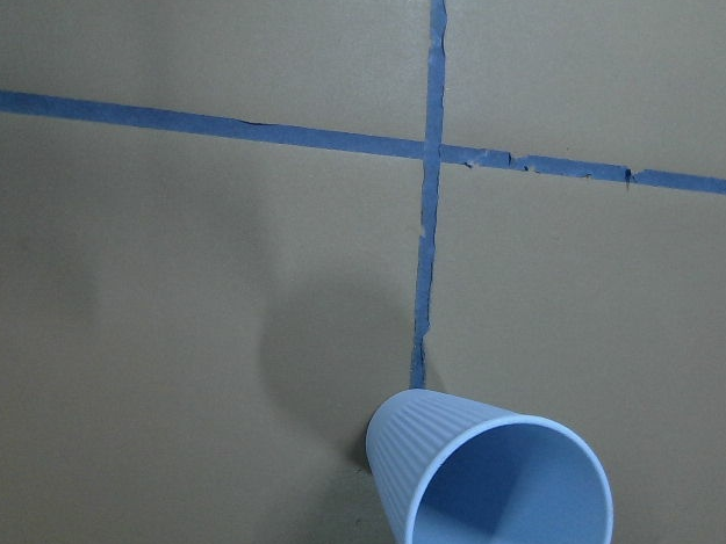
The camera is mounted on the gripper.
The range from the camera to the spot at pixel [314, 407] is 28.6 centimeters.
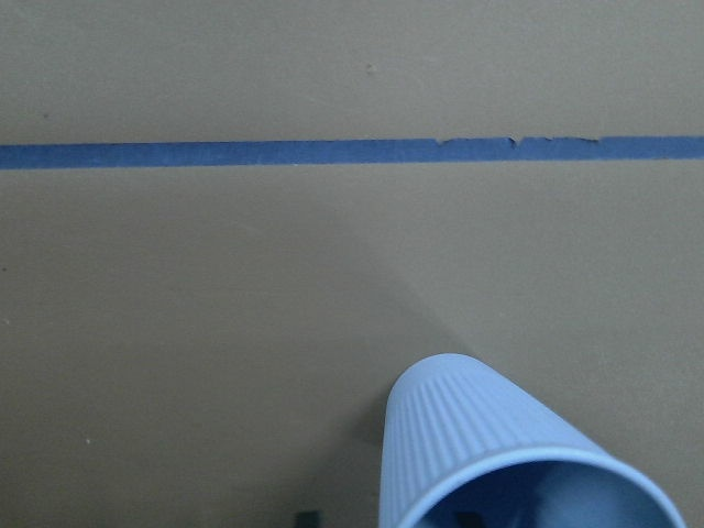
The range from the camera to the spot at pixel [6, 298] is 21.8 centimeters.
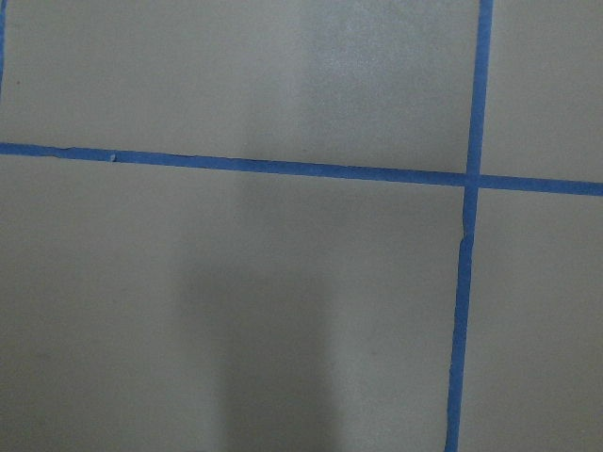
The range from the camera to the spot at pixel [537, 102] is 32.8 centimeters.
